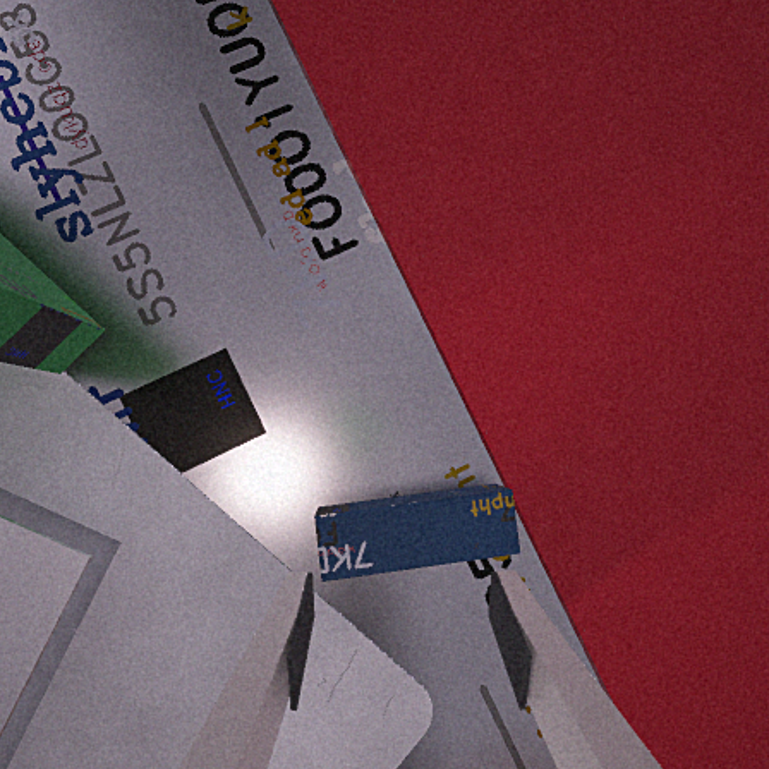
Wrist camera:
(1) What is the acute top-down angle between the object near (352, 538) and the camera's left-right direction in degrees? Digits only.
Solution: 7
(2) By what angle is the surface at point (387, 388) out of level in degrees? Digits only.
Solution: 0
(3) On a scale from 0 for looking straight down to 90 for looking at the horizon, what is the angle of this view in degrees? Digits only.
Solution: 7
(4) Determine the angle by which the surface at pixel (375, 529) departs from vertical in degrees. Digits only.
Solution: 90
